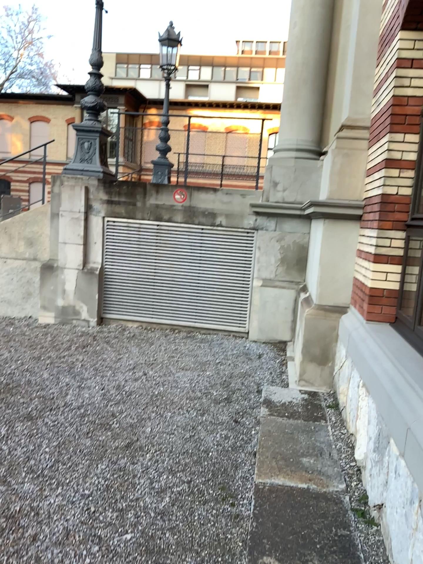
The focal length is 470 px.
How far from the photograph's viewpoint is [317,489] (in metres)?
2.97

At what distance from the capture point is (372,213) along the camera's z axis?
3.91 metres

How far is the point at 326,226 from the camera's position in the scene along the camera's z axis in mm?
4910

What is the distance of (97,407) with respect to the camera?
407cm

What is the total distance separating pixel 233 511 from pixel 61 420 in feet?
5.54

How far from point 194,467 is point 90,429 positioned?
3.09ft

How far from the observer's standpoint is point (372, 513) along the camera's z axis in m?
2.71

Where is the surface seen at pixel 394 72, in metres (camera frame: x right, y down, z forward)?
(1.46, -1.62, 3.73)

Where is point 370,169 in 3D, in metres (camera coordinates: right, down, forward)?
(1.33, -0.89, 3.91)

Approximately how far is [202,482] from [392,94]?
3245mm

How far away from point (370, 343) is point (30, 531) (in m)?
2.46

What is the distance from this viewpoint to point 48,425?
3672 mm

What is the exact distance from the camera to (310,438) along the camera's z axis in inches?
144

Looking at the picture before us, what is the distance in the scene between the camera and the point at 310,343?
15.8 ft

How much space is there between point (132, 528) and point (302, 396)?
242 cm

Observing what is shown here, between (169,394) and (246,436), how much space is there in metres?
1.05

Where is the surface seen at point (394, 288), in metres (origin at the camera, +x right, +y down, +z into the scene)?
(1.47, 0.10, 3.76)

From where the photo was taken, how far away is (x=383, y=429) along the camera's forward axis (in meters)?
2.62
